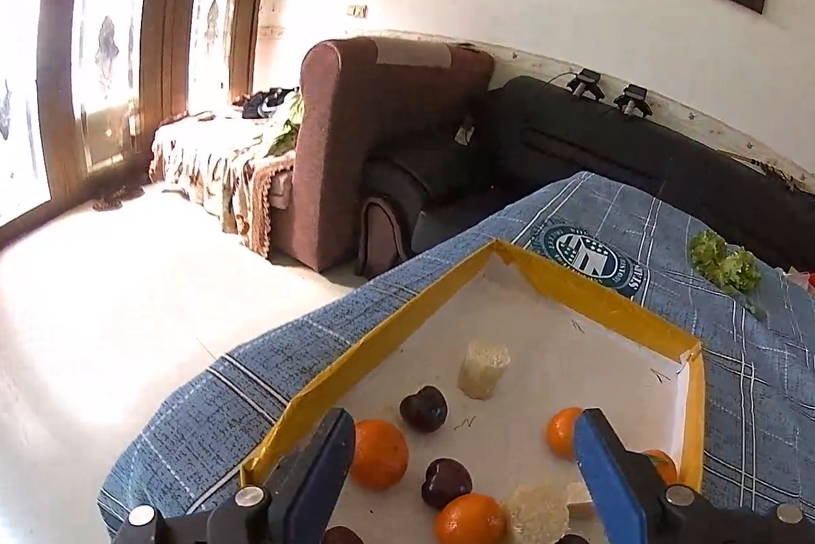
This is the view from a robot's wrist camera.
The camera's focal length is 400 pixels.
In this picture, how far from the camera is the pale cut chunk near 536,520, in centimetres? Somewhere near 18.2 cm.
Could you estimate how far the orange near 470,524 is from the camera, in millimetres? Close to 173 mm.
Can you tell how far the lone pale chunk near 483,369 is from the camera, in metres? About 0.264 m.
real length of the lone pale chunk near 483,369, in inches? Probably 1.6 in.
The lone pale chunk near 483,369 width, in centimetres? 2.8 cm, roughly.
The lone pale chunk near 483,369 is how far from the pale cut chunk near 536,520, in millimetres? Just about 108 mm.
